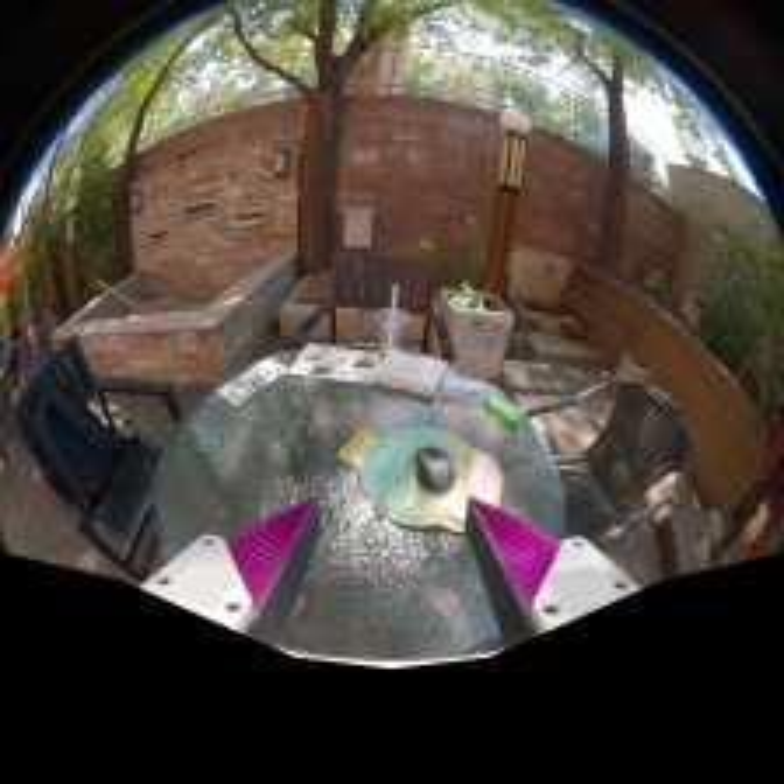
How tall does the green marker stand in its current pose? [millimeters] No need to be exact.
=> 17 mm
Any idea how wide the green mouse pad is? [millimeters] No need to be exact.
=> 239 mm
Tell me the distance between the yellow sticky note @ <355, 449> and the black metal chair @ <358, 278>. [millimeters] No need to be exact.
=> 1048 mm
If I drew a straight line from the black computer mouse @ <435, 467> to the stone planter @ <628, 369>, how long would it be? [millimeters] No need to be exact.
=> 2445 mm
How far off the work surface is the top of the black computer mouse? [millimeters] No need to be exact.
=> 37 mm
